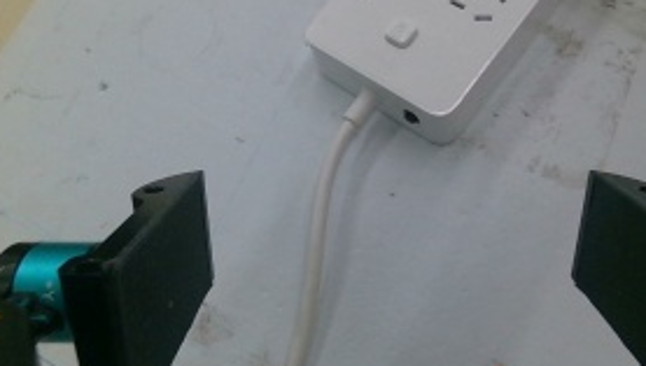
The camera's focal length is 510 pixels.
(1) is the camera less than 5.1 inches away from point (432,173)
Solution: nope
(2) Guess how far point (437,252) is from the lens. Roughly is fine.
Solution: about 9 inches
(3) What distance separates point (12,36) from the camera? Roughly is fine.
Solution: about 14 inches
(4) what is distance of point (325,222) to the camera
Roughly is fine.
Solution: about 9 inches
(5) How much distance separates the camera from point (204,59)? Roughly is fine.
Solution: about 12 inches
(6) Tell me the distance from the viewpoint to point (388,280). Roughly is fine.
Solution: about 9 inches
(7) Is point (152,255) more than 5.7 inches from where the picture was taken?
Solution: nope
